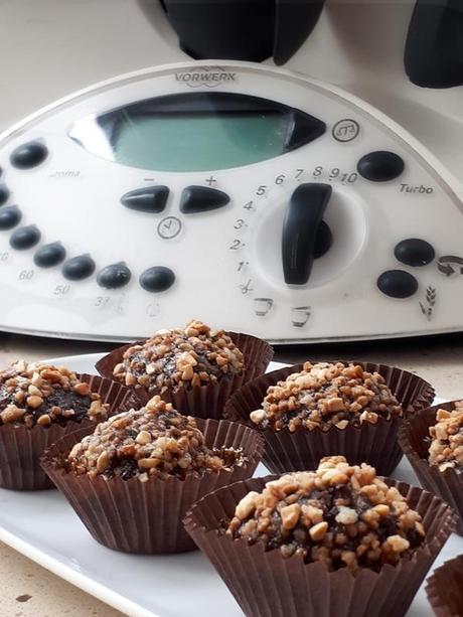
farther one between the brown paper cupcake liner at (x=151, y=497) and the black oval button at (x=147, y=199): The black oval button.
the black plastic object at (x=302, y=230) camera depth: 64.7cm.
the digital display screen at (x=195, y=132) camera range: 67.0cm.
